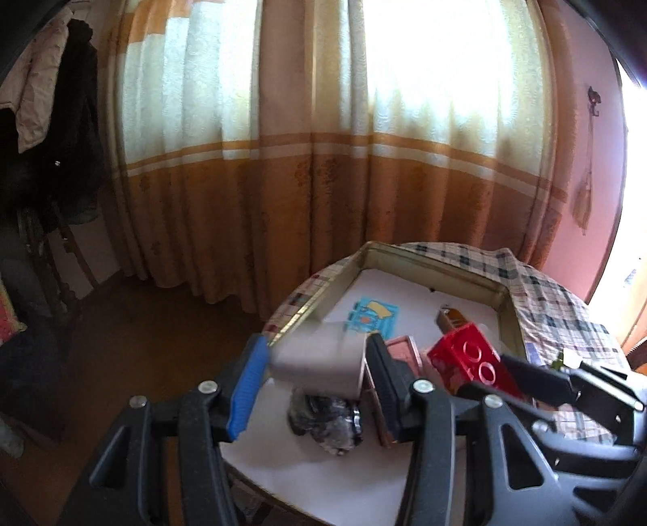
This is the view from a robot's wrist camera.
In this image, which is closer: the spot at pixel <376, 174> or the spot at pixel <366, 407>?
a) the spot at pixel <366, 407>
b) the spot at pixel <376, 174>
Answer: a) the spot at pixel <366, 407>
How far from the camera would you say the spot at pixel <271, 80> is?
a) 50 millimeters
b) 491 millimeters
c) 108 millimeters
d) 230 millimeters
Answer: b) 491 millimeters
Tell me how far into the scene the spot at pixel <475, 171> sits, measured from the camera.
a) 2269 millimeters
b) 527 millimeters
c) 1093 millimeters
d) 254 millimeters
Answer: b) 527 millimeters
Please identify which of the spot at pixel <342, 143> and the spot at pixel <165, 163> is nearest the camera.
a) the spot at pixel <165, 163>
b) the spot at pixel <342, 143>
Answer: b) the spot at pixel <342, 143>
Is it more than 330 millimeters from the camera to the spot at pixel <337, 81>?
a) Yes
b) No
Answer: a) Yes
